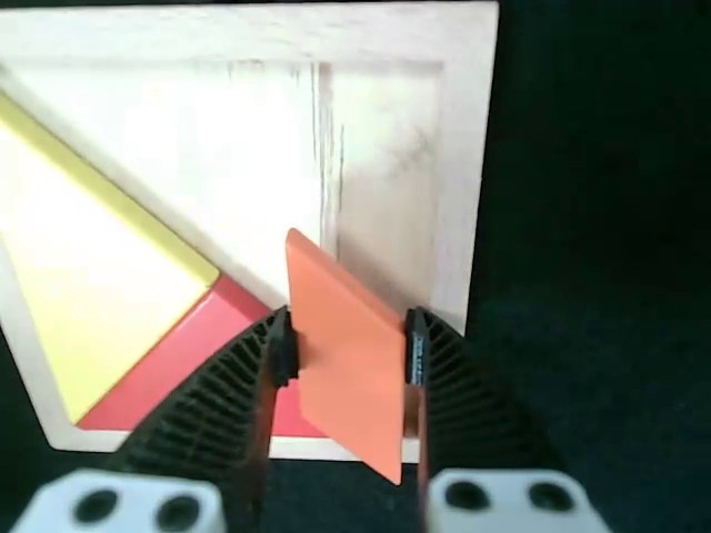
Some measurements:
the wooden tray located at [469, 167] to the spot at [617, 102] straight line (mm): 33
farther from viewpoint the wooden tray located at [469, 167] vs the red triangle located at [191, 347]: red triangle
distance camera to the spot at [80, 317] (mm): 134
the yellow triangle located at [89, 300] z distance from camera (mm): 132
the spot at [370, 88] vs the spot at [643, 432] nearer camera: spot at [370, 88]
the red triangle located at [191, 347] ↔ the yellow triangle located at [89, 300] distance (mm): 29
